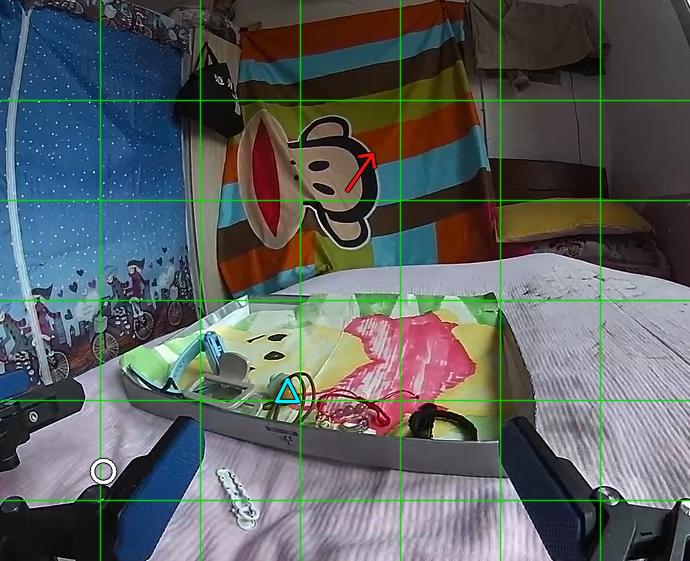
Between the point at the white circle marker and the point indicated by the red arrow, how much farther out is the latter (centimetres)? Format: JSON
{"answer_cm": 145}
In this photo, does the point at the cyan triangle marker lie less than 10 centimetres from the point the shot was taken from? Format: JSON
{"answer": false}
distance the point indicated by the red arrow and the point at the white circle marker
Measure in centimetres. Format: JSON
{"answer_cm": 166}
